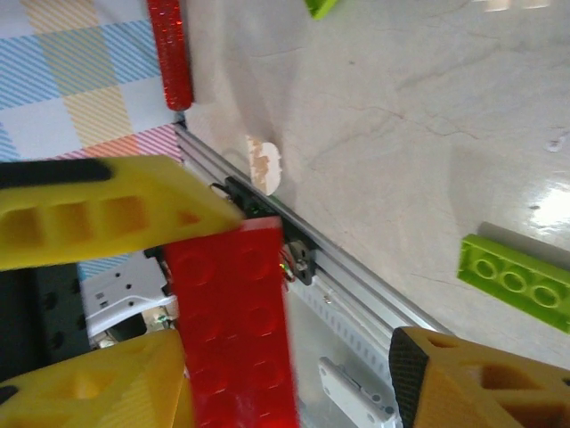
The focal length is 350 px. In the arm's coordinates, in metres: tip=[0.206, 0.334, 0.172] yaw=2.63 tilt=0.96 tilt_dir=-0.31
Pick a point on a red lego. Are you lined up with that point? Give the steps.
Red lego: pixel (226, 274)
Going straight down, the gripper lands at: (556, 170)
Error right in the image ≈ -0.020 m
Error up in the image ≈ 0.015 m (as if seen from straight overhead; perspective puts the point's pixel below the landing spot)
Image right, in the arm's axes = (cos(yaw), sin(yaw)) = (cos(2.63), sin(2.63)) = (-0.872, 0.490)
Image up, in the arm's axes = (-sin(yaw), cos(yaw)) = (-0.490, -0.872)
Move = error right × image right + error up × image up = -0.020 × (-0.872, 0.490) + 0.015 × (-0.490, -0.872) = (0.010, -0.023) m
Target = tip + move = (0.206, 0.334) + (0.010, -0.023) = (0.216, 0.311) m
Length of the move = √(0.010² + (-0.023)²) = 0.025 m
Lined up (within 0.02 m)? 0.025 ≥ 0.02, so no
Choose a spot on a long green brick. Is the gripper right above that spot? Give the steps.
Long green brick: pixel (533, 285)
Going straight down, the gripper lands at: (556, 170)
Error right in the image ≈ 0.016 m (as if seen from straight overhead; perspective puts the point's pixel left of the landing spot)
Error up in the image ≈ -0.061 m
Image right, in the arm's axes = (cos(yaw), sin(yaw)) = (cos(2.63), sin(2.63)) = (-0.872, 0.490)
Image up, in the arm's axes = (-sin(yaw), cos(yaw)) = (-0.490, -0.872)
Move = error right × image right + error up × image up = 0.016 × (-0.872, 0.490) + (-0.061) × (-0.490, -0.872) = (0.016, 0.061) m
Target = tip + move = (0.206, 0.334) + (0.016, 0.061) = (0.222, 0.395) m
Length of the move = √(0.016² + 0.061²) = 0.063 m
Lined up (within 0.02 m)? 0.063 ≥ 0.02, so no
